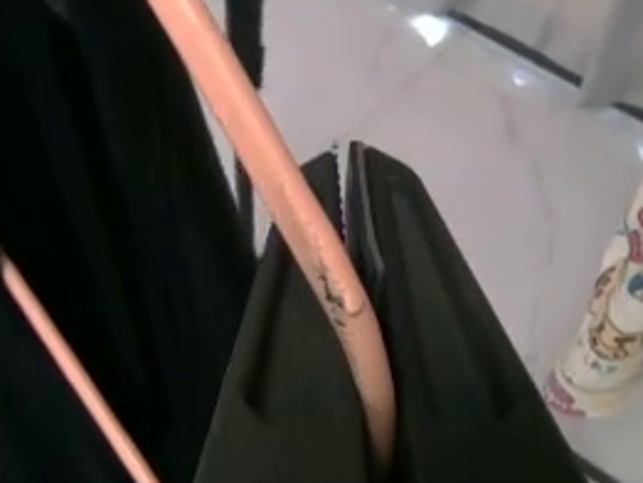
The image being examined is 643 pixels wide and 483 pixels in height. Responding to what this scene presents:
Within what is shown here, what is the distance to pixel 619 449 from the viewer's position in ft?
4.013

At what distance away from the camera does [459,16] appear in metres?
1.721

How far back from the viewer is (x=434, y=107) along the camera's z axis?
5.245 feet

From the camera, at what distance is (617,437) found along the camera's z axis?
123.6 centimetres

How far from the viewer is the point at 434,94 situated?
5.314 feet

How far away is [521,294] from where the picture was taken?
1.370 meters

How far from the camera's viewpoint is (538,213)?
1.465 meters

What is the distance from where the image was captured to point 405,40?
1.703 m

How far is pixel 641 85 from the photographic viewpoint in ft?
5.142

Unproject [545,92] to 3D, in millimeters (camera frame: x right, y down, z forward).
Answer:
(454, -305, 1631)
